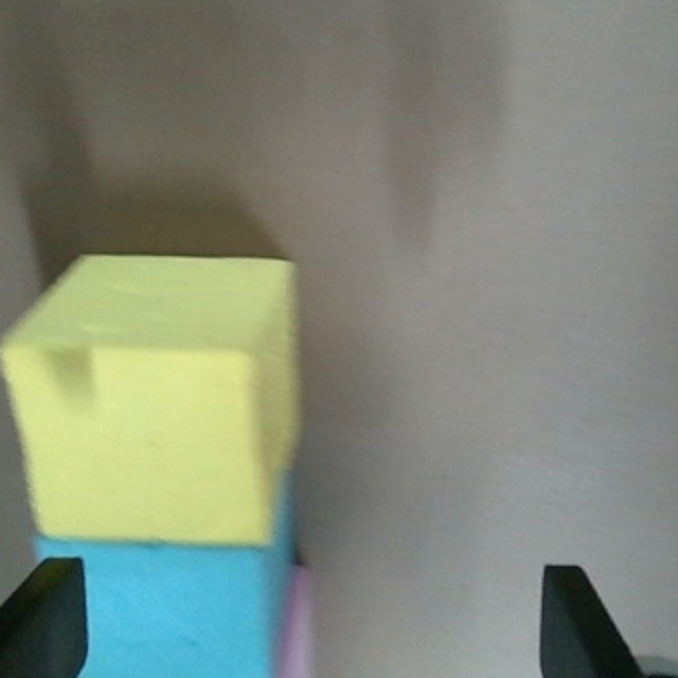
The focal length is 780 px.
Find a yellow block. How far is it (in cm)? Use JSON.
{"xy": [151, 377], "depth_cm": 18.2}
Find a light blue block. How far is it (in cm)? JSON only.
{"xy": [183, 617], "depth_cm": 21.7}
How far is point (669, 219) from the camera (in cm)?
21.7
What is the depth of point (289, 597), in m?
0.265
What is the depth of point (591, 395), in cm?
24.3
